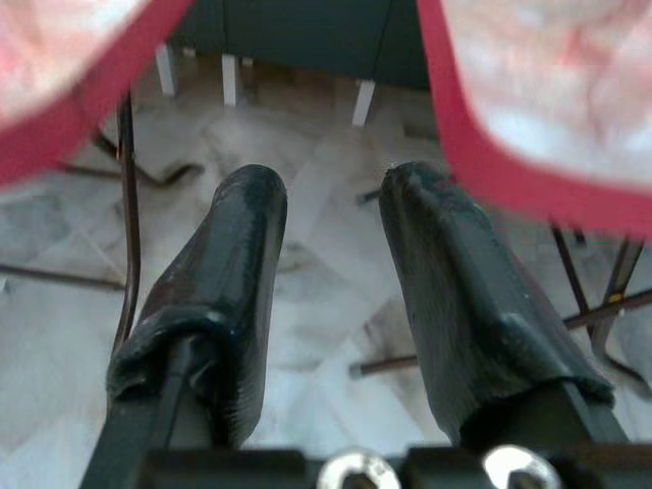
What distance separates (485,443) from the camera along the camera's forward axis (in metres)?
0.078

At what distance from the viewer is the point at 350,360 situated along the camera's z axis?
0.776 meters

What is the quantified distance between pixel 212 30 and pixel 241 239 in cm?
95.0

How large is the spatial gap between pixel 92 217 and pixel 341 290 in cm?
56.3

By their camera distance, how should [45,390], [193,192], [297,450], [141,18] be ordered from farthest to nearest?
[193,192] → [45,390] → [141,18] → [297,450]

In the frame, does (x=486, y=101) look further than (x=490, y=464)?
Yes

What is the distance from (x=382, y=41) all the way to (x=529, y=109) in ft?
2.705

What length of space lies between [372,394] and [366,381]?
0.026m

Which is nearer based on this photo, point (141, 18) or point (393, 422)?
point (141, 18)

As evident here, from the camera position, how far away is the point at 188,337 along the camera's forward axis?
0.215 feet

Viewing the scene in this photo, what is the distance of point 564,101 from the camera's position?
11.1 cm

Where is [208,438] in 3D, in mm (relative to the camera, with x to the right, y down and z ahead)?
(-20, 35, 70)

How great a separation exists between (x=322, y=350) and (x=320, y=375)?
48mm

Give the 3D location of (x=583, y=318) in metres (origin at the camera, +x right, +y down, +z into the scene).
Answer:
(0.375, 0.116, 0.576)

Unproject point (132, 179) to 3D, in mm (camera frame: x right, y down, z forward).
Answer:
(-308, -94, 655)

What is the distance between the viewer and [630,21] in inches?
5.76

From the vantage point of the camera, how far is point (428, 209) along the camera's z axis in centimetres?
7.9

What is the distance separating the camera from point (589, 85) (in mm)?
117

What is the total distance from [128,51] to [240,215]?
9.5cm

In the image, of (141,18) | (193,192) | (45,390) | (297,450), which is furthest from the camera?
(193,192)

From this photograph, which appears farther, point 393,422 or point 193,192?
point 193,192

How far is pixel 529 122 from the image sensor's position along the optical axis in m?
0.100

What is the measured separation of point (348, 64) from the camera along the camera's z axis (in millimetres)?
891
